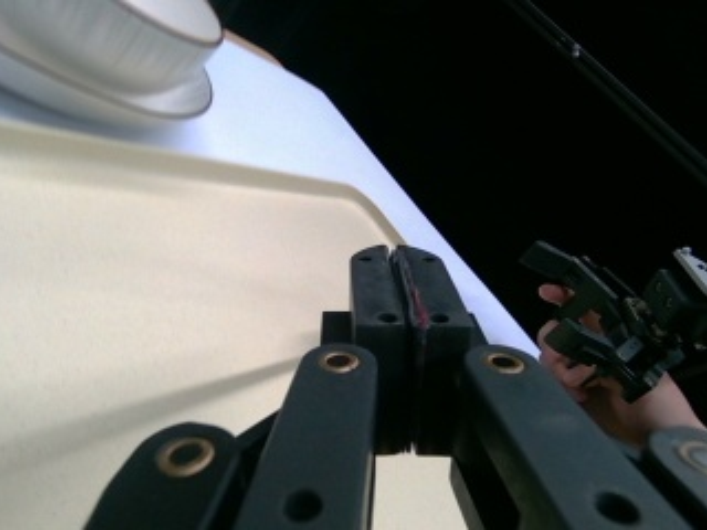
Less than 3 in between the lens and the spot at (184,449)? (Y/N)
Y

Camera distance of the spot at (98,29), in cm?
19.1 cm, roughly.

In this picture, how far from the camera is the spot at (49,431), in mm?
133 mm, roughly.

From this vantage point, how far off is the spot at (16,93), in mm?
Around 216 mm.

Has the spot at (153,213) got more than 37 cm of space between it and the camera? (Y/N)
N

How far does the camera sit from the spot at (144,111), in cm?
Somewhere near 23.2 cm.

